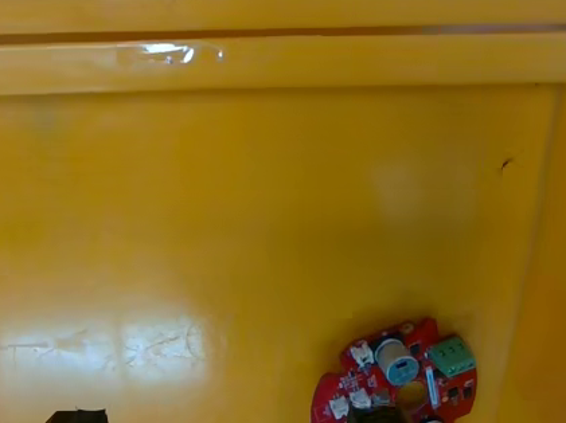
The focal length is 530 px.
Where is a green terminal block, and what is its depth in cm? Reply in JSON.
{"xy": [452, 357], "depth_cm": 25.7}
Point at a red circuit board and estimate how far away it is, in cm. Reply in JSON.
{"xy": [328, 414], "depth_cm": 26.1}
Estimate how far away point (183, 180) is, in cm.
23.5
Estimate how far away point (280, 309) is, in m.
0.259
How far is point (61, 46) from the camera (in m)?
0.152
